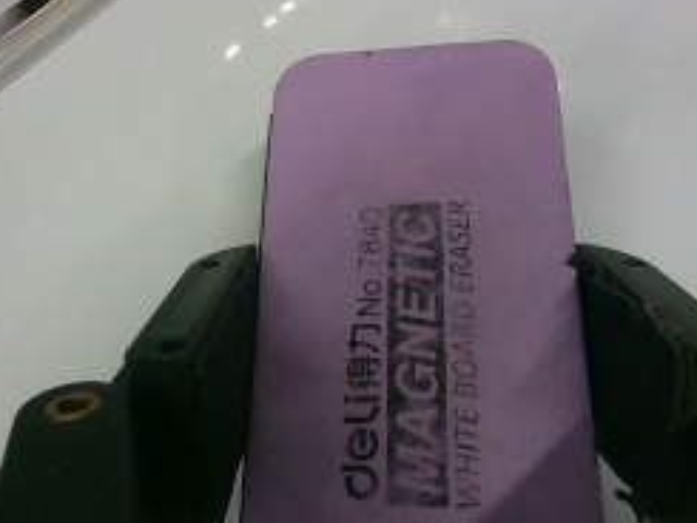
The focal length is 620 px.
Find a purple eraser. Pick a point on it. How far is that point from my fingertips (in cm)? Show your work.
Where the fingertips would meet: pixel (408, 314), depth: about 11.4 cm
Purple eraser: pixel (425, 501), depth: about 7.8 cm
Forward = object depth - fingertip depth = 7.8 - 11.4 = -3.6 cm
Right of the fingertips: about -0.1 cm
Down from the fingertips: about 2.1 cm
Distance = sqrt(forward^2 + right^2 + down^2) = sqrt((-3.6)^2 + (-0.1)^2 + 2.1^2) = 4.2 cm
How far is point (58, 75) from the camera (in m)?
0.160
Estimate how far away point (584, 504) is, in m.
0.077
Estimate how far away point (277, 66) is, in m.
0.151
